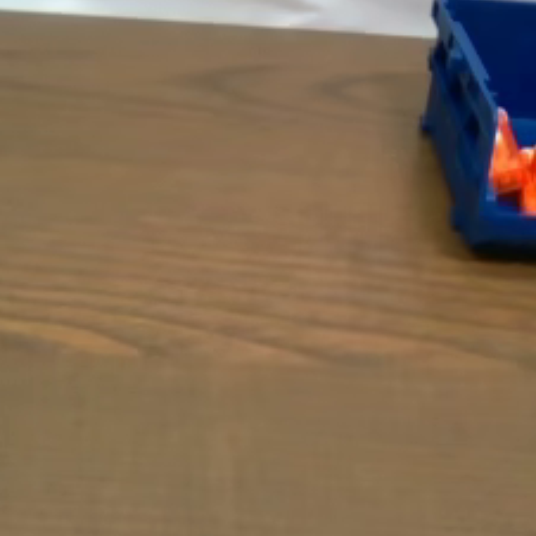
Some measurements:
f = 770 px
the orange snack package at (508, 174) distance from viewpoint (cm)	40.6
